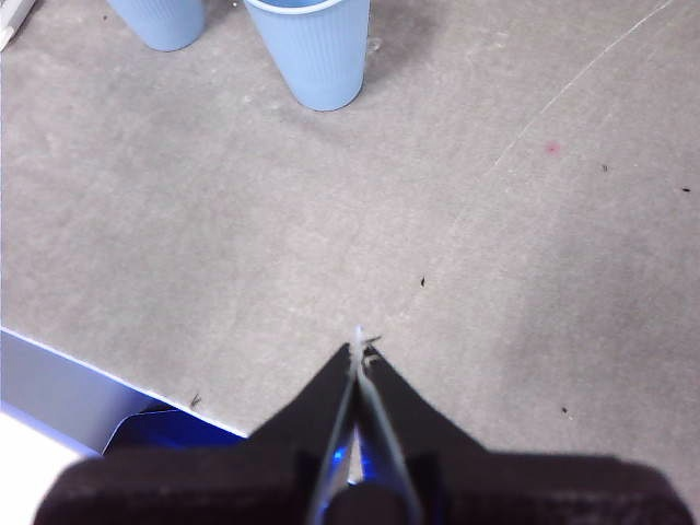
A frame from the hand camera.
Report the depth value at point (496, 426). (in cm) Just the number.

29

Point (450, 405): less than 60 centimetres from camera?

yes

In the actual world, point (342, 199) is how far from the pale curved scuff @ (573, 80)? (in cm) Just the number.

19

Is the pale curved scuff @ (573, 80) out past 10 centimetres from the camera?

yes

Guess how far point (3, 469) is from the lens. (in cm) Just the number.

31

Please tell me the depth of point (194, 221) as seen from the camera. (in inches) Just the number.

14

